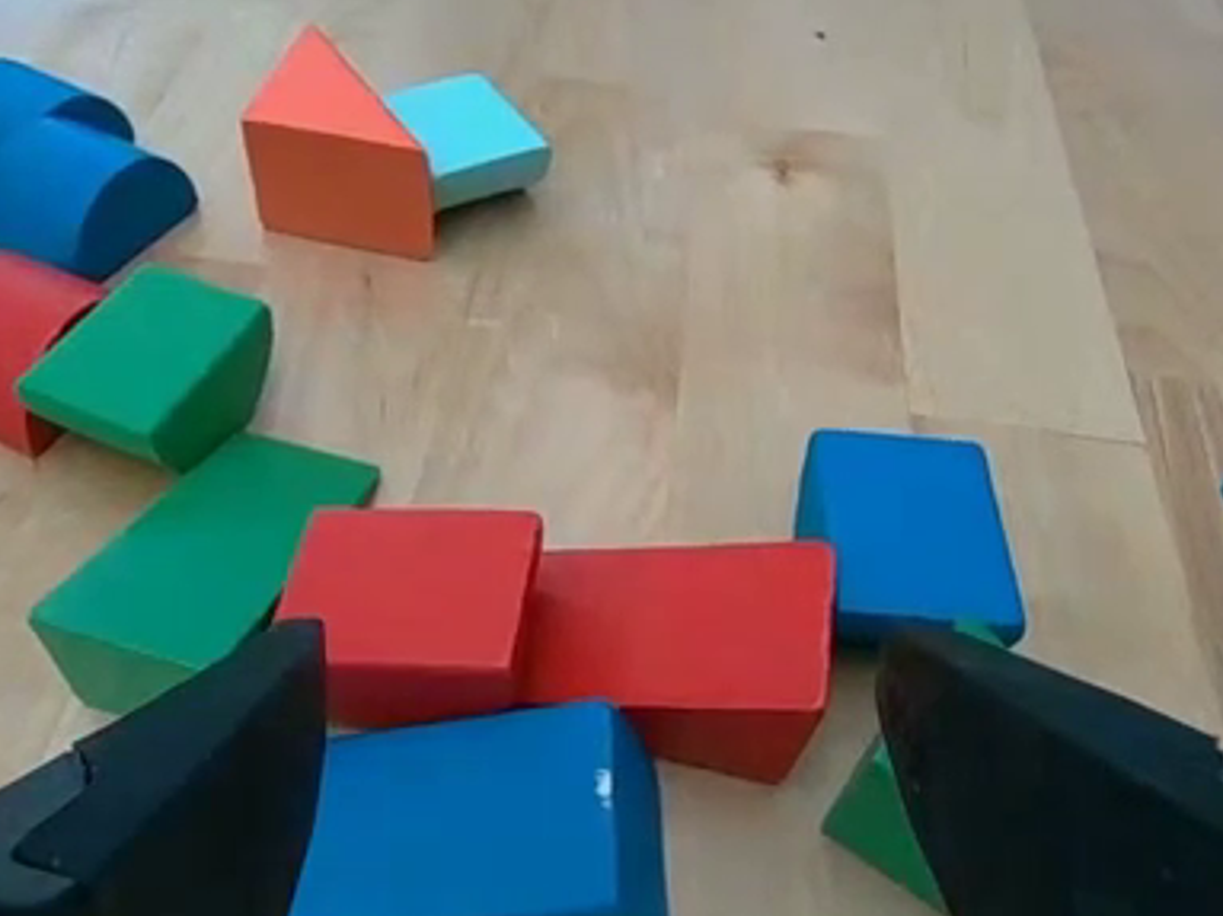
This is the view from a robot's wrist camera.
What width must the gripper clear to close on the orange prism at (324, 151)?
approximately 4.5 cm
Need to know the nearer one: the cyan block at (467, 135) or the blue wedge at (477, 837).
the blue wedge
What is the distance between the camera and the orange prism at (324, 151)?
approximately 21.8 cm
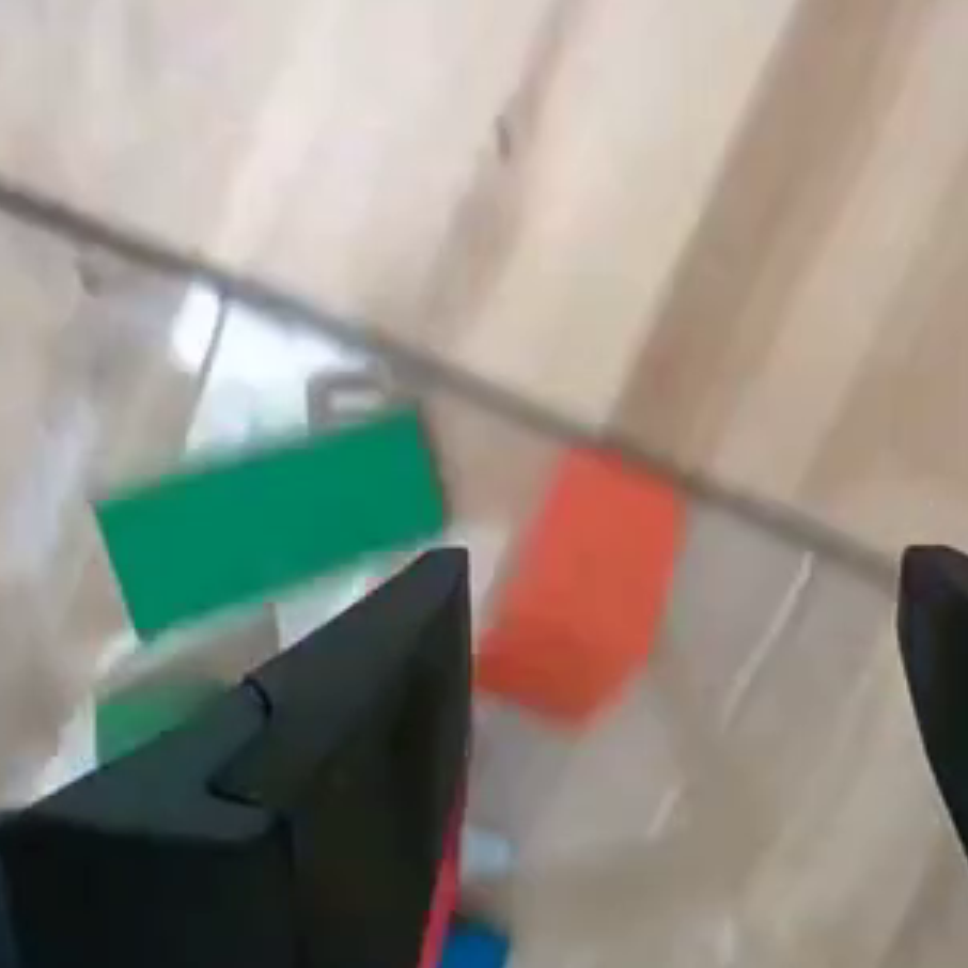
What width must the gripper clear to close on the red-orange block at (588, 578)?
approximately 3.1 cm
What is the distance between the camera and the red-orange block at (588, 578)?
approximately 20.7 cm
